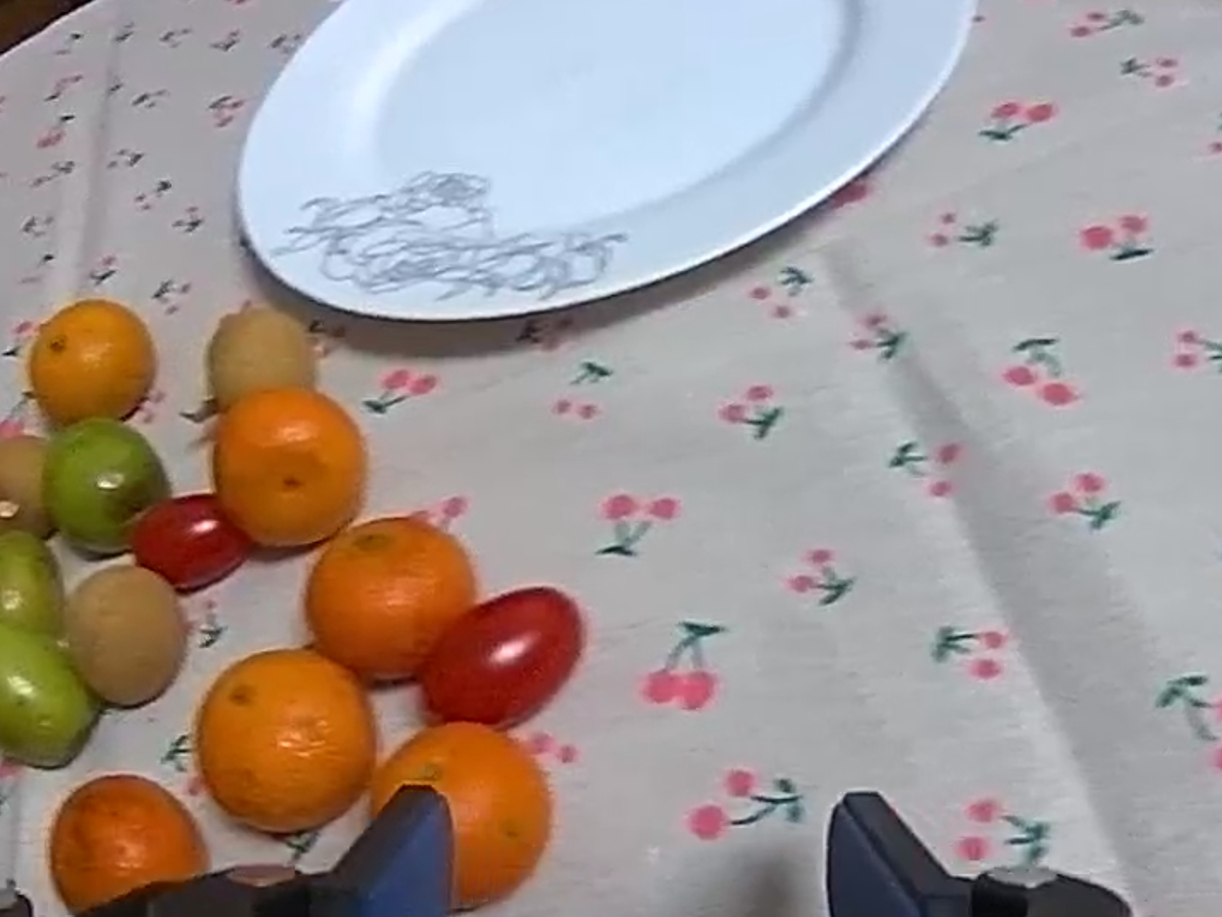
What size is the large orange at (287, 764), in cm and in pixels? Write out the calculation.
Real span ≈ 3.2 cm
Endpoints: (269, 651), (299, 830)
Span in pixels = √((299 − 269)² + (830 − 651)²) = 181 px
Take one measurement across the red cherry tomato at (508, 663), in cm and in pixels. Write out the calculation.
Real span ≈ 2.1 cm
Endpoints: (463, 617), (547, 702)
Span in pixels = √((547 − 463)² + (702 − 617)²) = 120 px
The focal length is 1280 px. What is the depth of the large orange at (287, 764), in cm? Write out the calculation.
Depth = focal length × real span / span in pixels = 1280 × 3.2 / 181 = 22.6 cm
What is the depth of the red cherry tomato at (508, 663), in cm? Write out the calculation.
Depth = focal length × real span / span in pixels = 1280 × 2.1 / 120 = 22.4 cm
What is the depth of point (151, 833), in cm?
21.0
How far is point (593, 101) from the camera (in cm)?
32.3
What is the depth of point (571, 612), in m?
0.221
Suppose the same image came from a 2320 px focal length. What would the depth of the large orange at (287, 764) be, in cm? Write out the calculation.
Depth = focal length × real span / span in pixels = 2320 × 3.2 / 181 = 41.0 cm
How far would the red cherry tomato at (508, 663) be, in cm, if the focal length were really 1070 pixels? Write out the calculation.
Depth = focal length × real span / span in pixels = 1070 × 2.1 / 120 = 18.7 cm
